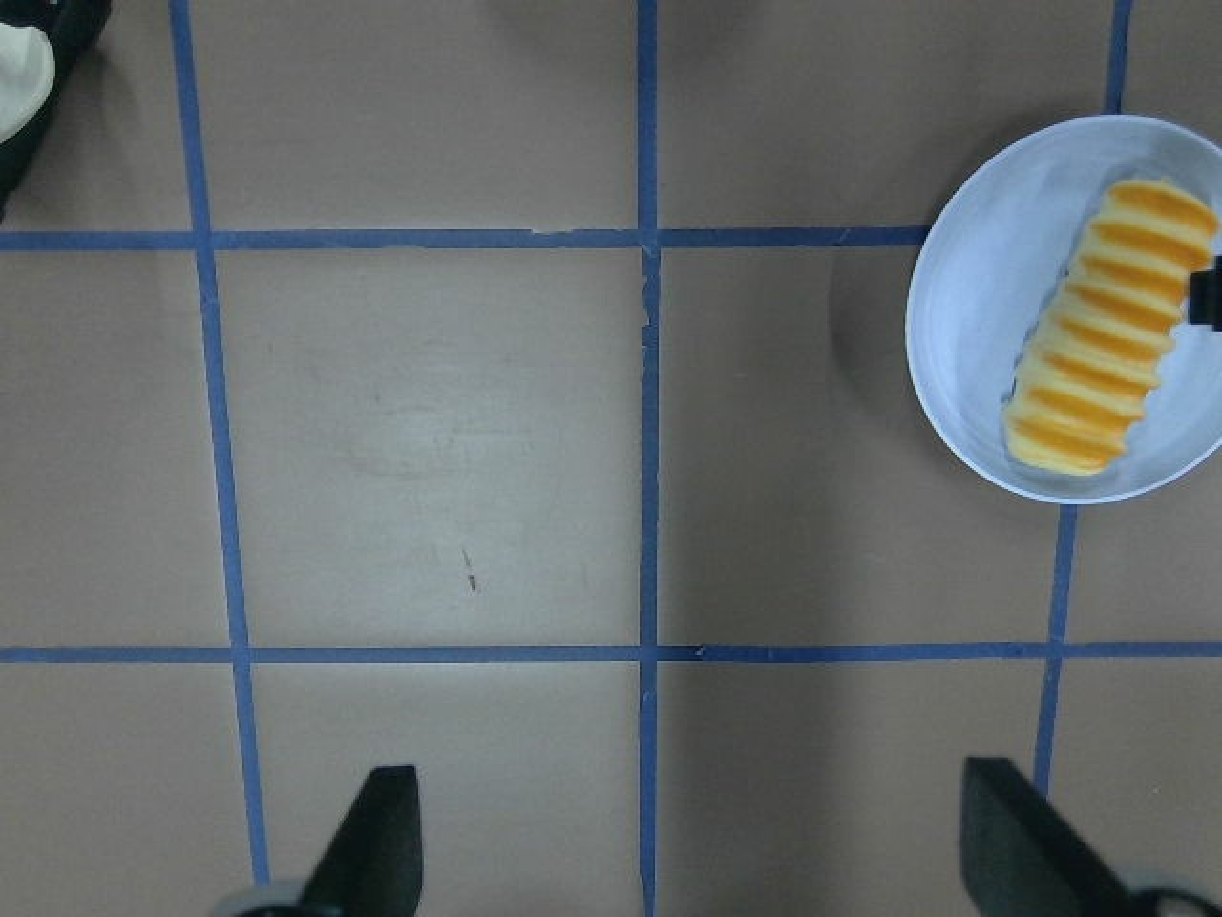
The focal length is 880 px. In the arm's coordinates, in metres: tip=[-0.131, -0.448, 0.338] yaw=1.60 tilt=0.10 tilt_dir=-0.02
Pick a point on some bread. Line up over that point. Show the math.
Bread: at (1106, 327)
Going straight down, the gripper lands at: (640, 440)
Offset right in the image: about 0.233 m
Offset up in the image: about 0.062 m
Image right, in the arm's axes = (cos(yaw), sin(yaw)) = (cos(1.60), sin(1.60)) = (-0.029, 1.000)
Image up, in the arm's axes = (-sin(yaw), cos(yaw)) = (-1.000, -0.029)
Move = offset right * image right + offset up * image up = 0.233 * (-0.029, 1.000) + 0.062 * (-1.000, -0.029) = (-0.069, 0.231) m
New position = tip + move = (-0.131, -0.448) + (-0.069, 0.231) = (-0.200, -0.217) m
Length of the move = sqrt((-0.069)^2 + 0.231^2) = 0.241 m
Lined up before moving (within 0.02 m)? 0.241 >= 0.02, so no
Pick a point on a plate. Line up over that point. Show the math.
Plate: at (955, 306)
Going straight down, the gripper lands at: (640, 440)
Offset right in the image: about 0.171 m
Offset up in the image: about 0.072 m
Image right, in the arm's axes = (cos(yaw), sin(yaw)) = (cos(1.60), sin(1.60)) = (-0.029, 1.000)
Image up, in the arm's axes = (-sin(yaw), cos(yaw)) = (-1.000, -0.029)
Move = offset right * image right + offset up * image up = 0.171 * (-0.029, 1.000) + 0.072 * (-1.000, -0.029) = (-0.077, 0.169) m
New position = tip + move = (-0.131, -0.448) + (-0.077, 0.169) = (-0.208, -0.279) m
Length of the move = sqrt((-0.077)^2 + 0.169^2) = 0.186 m
Lined up before moving (within 0.02 m)? 0.186 >= 0.02, so no
